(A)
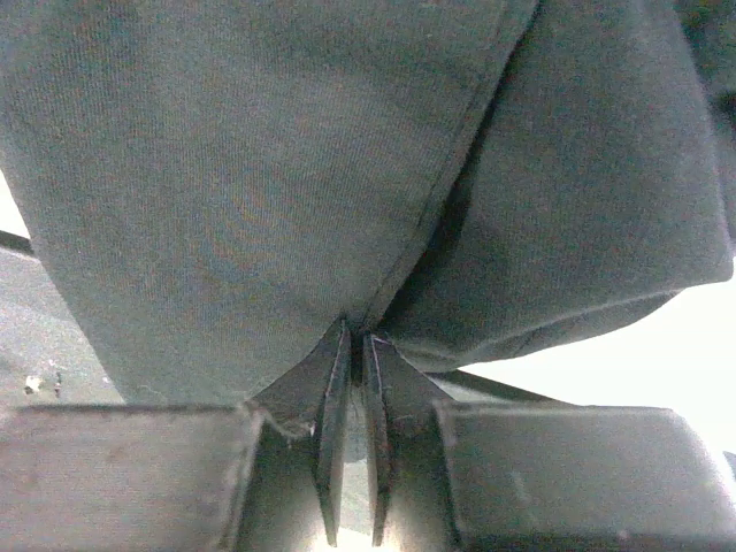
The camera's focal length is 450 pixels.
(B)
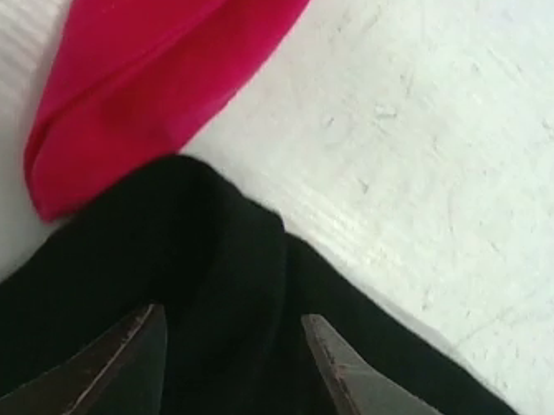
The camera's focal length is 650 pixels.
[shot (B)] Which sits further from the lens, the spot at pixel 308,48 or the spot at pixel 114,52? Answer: spot at pixel 308,48
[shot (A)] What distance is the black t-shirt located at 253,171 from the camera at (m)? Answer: 0.120
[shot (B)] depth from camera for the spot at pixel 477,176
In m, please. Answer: 0.239
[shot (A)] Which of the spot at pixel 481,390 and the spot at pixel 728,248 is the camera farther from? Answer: spot at pixel 481,390
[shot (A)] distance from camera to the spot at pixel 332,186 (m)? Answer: 0.117
